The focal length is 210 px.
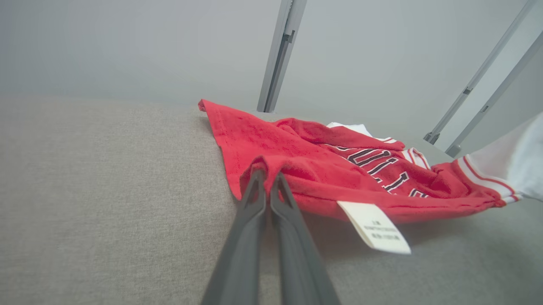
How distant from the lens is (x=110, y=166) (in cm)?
19.7

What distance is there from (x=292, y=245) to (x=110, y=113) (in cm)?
32.4

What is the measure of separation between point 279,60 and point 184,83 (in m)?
0.29

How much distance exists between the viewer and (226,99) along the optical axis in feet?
2.14

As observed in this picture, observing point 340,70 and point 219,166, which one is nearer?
point 219,166

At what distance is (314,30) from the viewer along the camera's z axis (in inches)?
24.27

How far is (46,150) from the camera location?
0.20 metres

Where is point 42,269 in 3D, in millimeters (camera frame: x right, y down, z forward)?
(-142, 75, 120)

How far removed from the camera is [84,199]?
163 millimetres

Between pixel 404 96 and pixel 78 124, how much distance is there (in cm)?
104.6

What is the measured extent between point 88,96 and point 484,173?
31.48 inches

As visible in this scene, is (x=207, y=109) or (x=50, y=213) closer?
(x=50, y=213)

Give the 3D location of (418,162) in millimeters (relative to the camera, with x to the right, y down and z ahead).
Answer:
(227, 22, 320)

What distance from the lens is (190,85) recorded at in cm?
59.0

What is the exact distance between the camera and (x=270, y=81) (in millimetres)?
670

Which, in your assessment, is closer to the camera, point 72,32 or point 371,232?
point 371,232

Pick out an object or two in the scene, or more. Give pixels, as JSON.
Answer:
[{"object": "red hem", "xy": [259, 163]}]

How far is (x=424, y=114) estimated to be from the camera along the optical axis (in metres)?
1.00
